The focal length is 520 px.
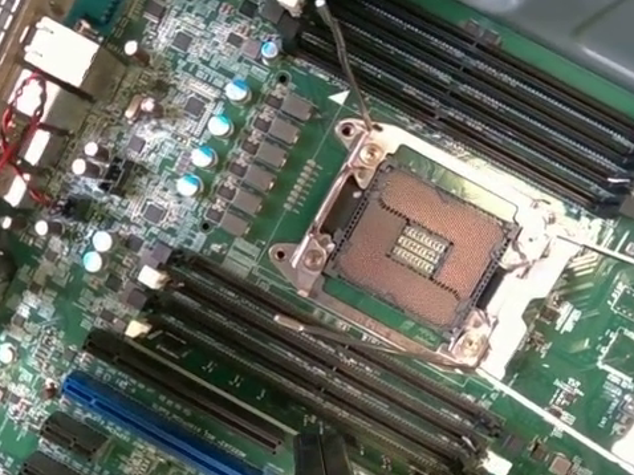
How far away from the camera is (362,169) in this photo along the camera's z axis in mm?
209

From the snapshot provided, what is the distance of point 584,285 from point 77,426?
0.215 metres

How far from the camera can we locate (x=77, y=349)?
0.698 feet

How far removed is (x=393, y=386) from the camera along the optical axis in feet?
0.700

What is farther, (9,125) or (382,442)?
(382,442)

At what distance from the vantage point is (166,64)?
0.686 ft

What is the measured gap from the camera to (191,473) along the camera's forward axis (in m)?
0.215

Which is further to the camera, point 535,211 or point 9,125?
point 535,211

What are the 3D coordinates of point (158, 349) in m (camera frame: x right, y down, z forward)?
(-0.058, 0.041, 0.184)

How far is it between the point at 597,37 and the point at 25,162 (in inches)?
8.55

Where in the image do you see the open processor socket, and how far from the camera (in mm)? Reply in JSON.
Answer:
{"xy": [422, 246], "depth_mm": 212}

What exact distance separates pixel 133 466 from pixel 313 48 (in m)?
0.188

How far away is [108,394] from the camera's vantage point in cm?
20.6

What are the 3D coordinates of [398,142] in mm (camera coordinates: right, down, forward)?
(32, -37, 209)

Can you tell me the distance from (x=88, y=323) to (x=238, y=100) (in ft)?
0.366

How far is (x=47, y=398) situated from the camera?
8.25 inches

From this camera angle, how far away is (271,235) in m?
0.212
